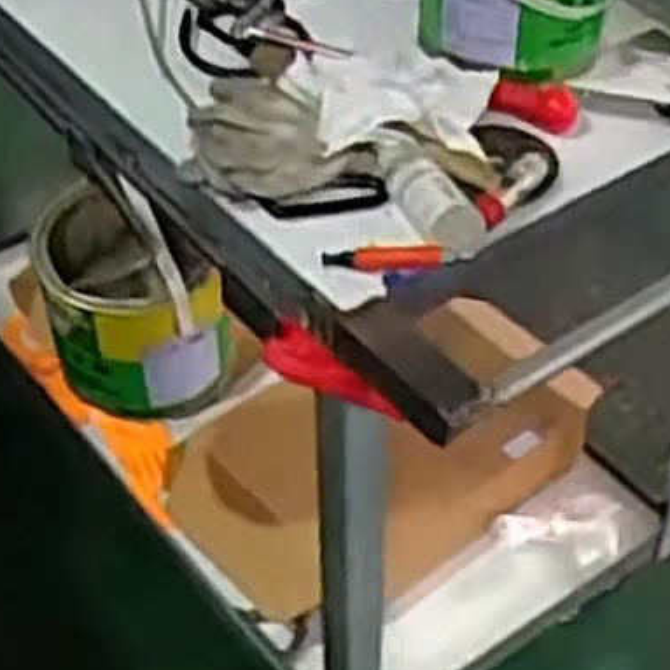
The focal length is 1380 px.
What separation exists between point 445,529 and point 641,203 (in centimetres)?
48.5

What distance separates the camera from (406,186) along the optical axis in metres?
1.04

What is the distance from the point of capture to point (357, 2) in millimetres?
1236

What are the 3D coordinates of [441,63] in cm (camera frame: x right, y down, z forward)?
(8.9, -22.2, 116.0)

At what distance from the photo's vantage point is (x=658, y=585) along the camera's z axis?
60.67 inches

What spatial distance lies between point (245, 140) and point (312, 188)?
0.06 metres

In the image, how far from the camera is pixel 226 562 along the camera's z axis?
1424 millimetres

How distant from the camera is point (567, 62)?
116.8 cm

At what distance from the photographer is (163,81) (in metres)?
1.18

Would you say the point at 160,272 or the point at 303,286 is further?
the point at 160,272

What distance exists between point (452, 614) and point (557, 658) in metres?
0.15

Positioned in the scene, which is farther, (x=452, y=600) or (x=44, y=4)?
(x=452, y=600)

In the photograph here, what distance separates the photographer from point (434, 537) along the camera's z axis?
4.962 ft

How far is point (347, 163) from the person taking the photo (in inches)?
41.61

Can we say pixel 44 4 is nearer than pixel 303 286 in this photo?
No

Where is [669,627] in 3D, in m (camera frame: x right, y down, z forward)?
(0.379, 0.331, 1.525)

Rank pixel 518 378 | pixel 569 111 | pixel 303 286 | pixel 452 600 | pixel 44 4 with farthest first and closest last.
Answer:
pixel 452 600, pixel 44 4, pixel 569 111, pixel 303 286, pixel 518 378

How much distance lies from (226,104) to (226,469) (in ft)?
1.48

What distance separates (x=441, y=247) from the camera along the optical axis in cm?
98.9

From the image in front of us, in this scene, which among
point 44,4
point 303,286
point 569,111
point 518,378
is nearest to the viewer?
point 518,378

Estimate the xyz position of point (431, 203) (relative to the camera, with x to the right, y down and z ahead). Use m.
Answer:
(0.070, -0.094, 1.009)

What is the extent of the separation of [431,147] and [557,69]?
0.19 metres

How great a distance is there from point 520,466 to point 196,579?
1.246ft
